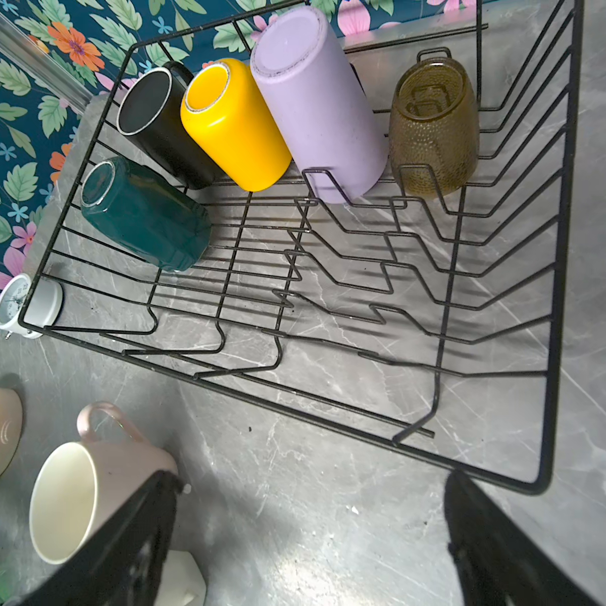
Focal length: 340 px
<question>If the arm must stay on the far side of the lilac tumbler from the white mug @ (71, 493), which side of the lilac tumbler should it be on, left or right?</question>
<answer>right</answer>
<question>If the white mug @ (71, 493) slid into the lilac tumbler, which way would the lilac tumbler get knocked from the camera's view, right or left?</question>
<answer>right</answer>
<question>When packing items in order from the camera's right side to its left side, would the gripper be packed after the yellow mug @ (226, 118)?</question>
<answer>no</answer>
